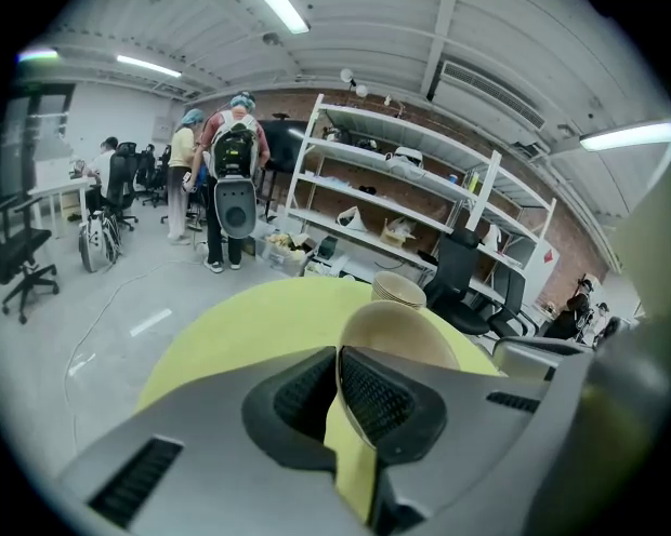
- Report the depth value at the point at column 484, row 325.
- 107 centimeters
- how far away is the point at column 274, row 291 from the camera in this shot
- 32 centimeters
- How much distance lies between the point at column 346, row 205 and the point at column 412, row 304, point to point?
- 227 centimeters
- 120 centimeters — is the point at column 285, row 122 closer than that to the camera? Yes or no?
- no
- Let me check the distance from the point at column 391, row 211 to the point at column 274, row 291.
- 226 centimeters
